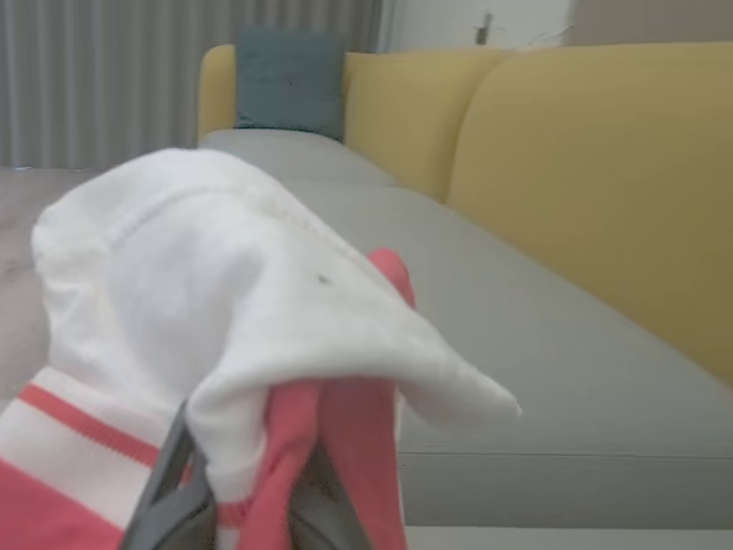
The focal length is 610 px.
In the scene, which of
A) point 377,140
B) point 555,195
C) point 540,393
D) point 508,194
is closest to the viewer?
point 540,393

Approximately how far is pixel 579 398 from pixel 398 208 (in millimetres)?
698

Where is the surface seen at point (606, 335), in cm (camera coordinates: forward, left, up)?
(71.1, -25.4, -6.8)

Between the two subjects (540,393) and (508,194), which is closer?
(540,393)

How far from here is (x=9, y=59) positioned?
3.060 meters

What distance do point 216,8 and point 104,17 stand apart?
23.29 inches

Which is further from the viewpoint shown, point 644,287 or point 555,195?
point 555,195

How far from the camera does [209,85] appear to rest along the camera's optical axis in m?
2.587

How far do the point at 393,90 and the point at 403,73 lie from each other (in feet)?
0.255

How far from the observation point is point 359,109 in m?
2.448

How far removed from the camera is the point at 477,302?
723mm

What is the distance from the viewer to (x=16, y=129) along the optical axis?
10.350 ft

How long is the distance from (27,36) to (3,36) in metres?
0.129

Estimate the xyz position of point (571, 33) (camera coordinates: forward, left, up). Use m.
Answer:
(1.736, -0.501, 0.599)

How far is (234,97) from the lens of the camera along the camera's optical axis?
8.304 feet

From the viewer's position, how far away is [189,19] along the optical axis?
3.257 metres

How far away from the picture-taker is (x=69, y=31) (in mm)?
3108

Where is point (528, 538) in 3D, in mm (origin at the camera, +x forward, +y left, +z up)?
(344, -90, -147)

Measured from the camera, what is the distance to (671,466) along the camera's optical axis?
531 mm

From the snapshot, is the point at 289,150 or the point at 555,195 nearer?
the point at 555,195

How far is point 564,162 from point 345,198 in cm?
38.8

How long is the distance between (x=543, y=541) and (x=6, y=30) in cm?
362.2

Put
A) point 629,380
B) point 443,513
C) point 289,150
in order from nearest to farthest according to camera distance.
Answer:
point 443,513, point 629,380, point 289,150
